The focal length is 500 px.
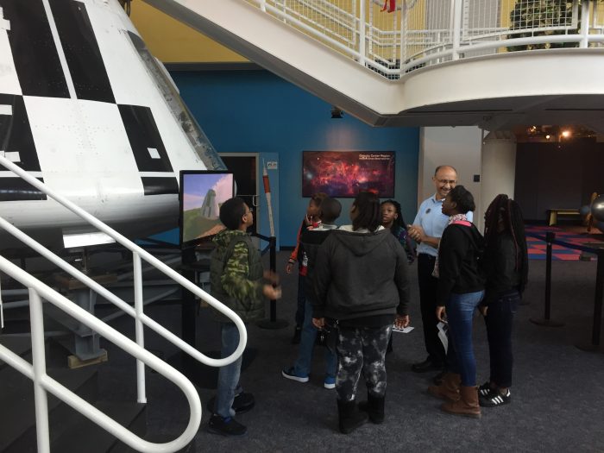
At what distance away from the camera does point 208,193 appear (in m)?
3.88

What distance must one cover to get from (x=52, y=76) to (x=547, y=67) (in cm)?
376

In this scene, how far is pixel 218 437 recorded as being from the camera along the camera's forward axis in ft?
9.03

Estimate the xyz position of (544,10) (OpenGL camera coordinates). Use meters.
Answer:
(1.99, 1.77, -4.07)

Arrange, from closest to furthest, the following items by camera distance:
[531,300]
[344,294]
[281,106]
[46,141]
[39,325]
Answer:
1. [39,325]
2. [344,294]
3. [46,141]
4. [531,300]
5. [281,106]

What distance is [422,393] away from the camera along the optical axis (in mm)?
3328

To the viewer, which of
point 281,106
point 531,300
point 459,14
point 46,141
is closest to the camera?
point 46,141

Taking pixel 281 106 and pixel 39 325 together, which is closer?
pixel 39 325

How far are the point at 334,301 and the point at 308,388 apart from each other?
103 cm

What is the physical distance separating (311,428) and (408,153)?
705 cm

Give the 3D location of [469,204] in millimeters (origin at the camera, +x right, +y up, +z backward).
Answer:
(959, 123, -2844)

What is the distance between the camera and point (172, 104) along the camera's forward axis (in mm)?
4734

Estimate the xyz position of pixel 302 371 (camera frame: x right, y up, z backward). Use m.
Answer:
(0.00, -1.02, -3.51)

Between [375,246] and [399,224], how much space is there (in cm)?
145

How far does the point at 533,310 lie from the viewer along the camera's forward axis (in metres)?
5.41

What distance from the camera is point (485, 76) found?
13.5 ft

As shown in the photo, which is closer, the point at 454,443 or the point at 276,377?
the point at 454,443

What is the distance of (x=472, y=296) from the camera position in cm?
287

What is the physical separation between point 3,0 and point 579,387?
16.2 feet

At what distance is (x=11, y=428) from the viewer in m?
1.72

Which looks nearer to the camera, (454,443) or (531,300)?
(454,443)

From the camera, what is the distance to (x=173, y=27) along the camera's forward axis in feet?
27.1

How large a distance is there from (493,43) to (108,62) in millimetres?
3100
